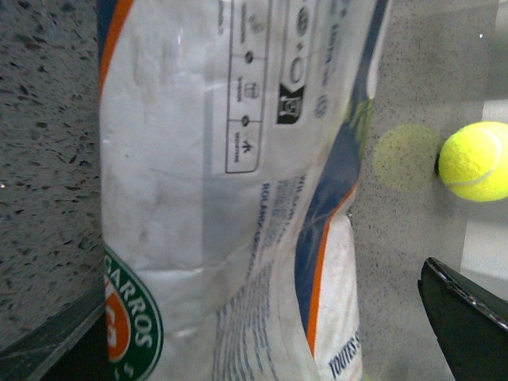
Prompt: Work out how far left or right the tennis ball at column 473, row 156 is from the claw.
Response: right 16.5 cm

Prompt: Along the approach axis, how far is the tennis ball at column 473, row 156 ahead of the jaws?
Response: 15.4 cm

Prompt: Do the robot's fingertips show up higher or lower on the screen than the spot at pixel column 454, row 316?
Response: higher

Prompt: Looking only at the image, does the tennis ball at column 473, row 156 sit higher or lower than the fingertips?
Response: higher

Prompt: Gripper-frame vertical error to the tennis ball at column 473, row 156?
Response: down 2.9 cm

